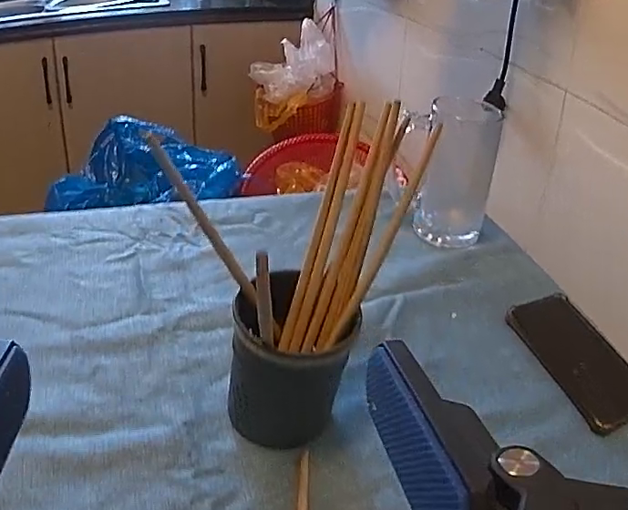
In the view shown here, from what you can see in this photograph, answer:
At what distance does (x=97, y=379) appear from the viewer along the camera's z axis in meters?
0.405

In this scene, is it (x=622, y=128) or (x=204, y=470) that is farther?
(x=622, y=128)

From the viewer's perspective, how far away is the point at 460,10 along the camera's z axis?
84.3cm

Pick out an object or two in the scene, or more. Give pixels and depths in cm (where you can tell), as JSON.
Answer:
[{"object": "glass mug", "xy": [456, 178]}, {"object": "dark grey cup", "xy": [287, 387], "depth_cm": 33.7}, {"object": "cloth-covered table", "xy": [68, 305], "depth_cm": 47.0}, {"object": "black phone", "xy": [579, 364], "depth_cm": 46.0}]

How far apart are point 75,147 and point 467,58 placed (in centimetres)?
106.6

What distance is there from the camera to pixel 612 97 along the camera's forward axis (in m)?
0.596

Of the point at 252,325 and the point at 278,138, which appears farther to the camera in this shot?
the point at 278,138

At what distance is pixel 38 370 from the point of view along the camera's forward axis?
0.398 m

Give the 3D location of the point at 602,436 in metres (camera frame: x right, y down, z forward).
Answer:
(0.243, 0.150, 0.402)

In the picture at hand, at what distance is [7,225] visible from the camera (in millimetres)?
560

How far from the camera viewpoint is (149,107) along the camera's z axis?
1.429m

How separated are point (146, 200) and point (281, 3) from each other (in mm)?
845

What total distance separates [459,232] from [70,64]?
1.137 metres

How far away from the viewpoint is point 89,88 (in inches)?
52.93

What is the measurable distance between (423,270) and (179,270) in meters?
0.247

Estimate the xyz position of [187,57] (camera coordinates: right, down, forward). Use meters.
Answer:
(-0.327, -0.524, 1.397)

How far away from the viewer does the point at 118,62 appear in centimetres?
133.7

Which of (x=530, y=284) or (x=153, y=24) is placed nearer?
(x=530, y=284)
